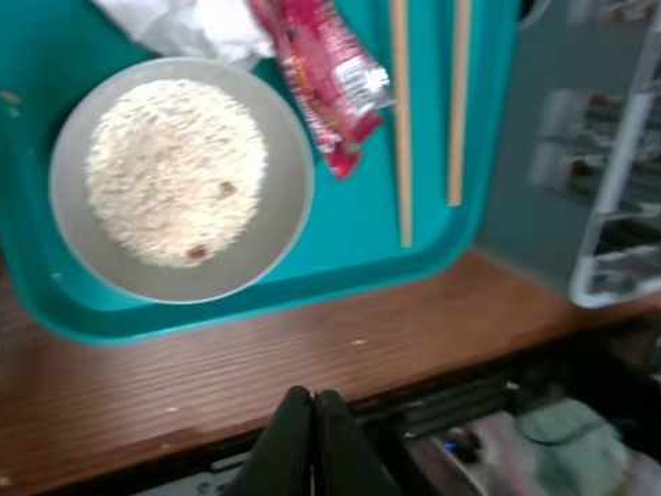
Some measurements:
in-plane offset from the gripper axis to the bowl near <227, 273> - 47 millimeters left; 48 millimeters down
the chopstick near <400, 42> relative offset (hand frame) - 48 millimeters right; 67 millimeters up; 200 millimeters forward
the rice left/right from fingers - 71 millimeters left
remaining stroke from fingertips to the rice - 160 millimeters
